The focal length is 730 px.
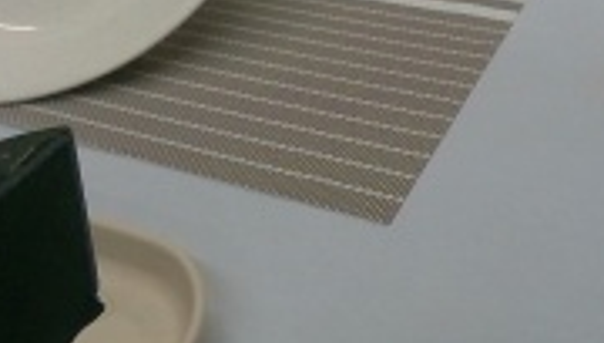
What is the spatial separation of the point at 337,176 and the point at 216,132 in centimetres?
5.5

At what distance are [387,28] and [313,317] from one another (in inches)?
6.89

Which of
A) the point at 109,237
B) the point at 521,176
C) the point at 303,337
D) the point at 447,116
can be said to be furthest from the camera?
the point at 447,116

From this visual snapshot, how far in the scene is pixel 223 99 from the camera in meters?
0.30

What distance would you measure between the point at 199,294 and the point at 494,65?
0.566 ft

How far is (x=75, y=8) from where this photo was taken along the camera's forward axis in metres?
0.34

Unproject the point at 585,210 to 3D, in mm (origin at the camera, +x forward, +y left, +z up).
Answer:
(228, -92, -13)

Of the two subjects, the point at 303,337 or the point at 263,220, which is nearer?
the point at 303,337

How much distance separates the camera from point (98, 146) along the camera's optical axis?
28.4 cm

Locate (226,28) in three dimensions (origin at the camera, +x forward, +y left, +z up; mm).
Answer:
(353, 34, 68)

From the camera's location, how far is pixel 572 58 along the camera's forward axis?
305mm

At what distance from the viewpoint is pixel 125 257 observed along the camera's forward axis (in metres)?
0.22

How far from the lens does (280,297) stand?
0.21 m

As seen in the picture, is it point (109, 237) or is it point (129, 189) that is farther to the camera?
point (129, 189)

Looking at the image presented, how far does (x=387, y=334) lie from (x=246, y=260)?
52 mm

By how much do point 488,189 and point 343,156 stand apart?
54 mm

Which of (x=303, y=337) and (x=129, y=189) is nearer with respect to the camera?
(x=303, y=337)

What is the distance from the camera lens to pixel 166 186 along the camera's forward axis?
26.0 centimetres

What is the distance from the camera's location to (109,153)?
27.9 centimetres

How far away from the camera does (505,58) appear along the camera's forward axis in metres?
0.31

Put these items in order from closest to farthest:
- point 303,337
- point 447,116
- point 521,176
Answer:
point 303,337
point 521,176
point 447,116

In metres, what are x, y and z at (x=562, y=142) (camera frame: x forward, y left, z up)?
(0.258, -0.095, 0.010)

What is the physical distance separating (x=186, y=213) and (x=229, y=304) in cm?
4.5
